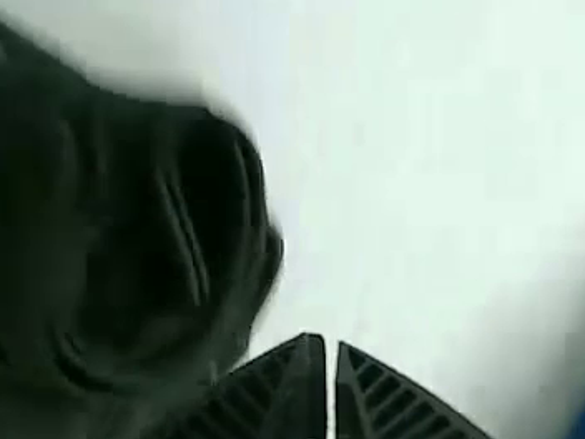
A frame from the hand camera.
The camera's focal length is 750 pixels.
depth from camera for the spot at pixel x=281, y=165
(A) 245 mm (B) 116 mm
A
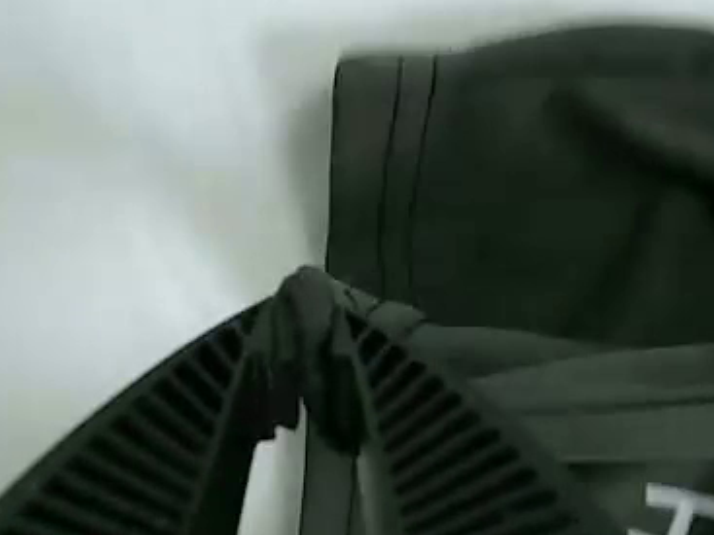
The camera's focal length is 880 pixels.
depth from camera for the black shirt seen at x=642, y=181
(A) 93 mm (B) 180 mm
B
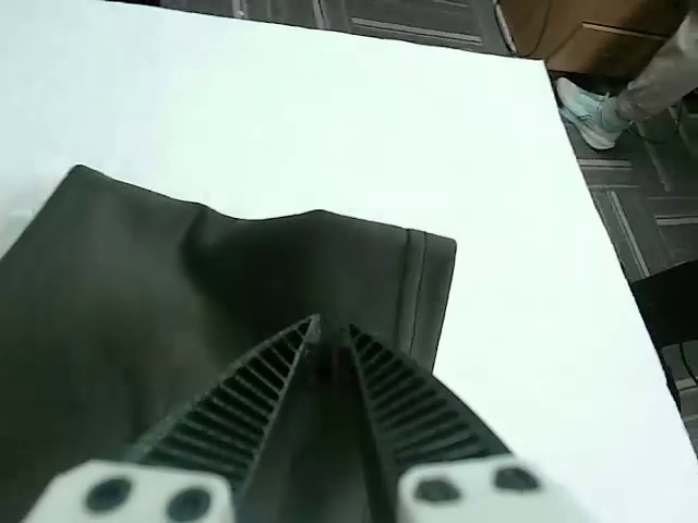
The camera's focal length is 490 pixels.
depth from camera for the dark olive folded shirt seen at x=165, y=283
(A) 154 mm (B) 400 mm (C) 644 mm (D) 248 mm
D
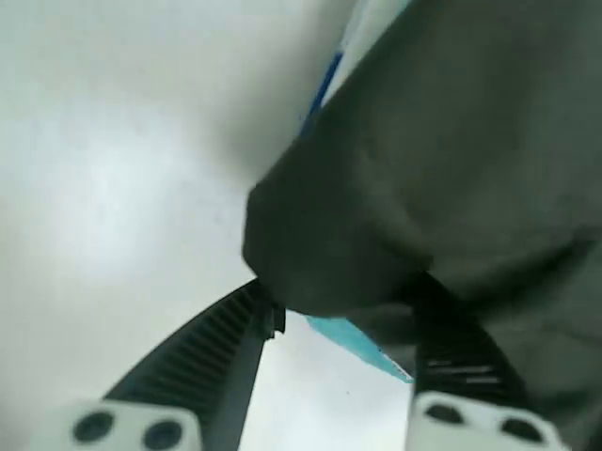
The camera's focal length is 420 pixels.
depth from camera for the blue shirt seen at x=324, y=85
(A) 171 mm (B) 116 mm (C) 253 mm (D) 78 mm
A
